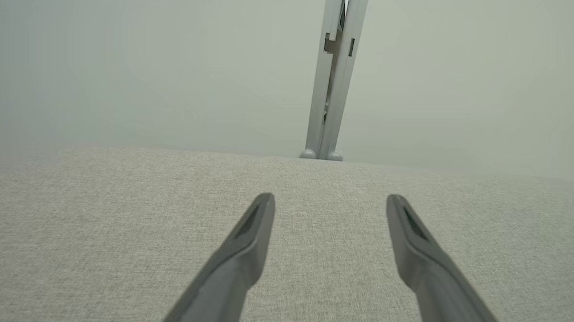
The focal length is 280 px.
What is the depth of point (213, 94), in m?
0.60
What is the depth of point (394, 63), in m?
0.62
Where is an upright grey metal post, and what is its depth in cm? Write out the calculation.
Position in the image: (333, 77)
Edge pixels: (315, 71), (351, 77)
Size in the image = sqrt((351 - 315)^2 + (77 - 71)^2) = 36 px
Physical size: about 8.0 cm
Distance from the camera = focal length * physical size / size in the image = 280 * 8.0 / 36 = 62.2 cm
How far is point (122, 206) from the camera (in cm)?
23.0
